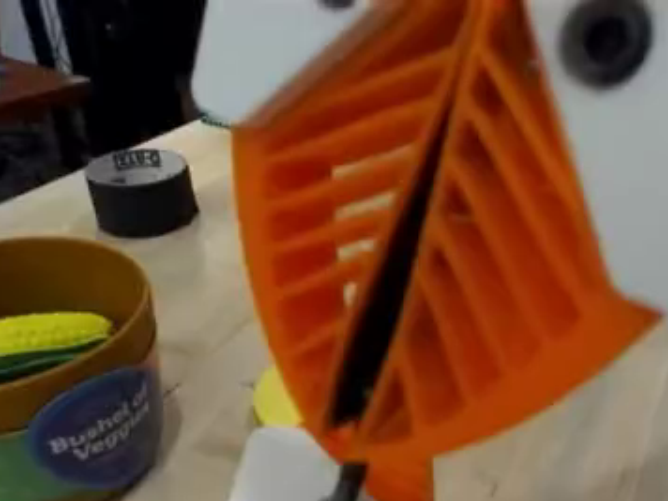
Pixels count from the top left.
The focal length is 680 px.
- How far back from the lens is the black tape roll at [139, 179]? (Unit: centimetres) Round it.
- 58 centimetres.
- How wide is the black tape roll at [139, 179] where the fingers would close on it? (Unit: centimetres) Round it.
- 8 centimetres.
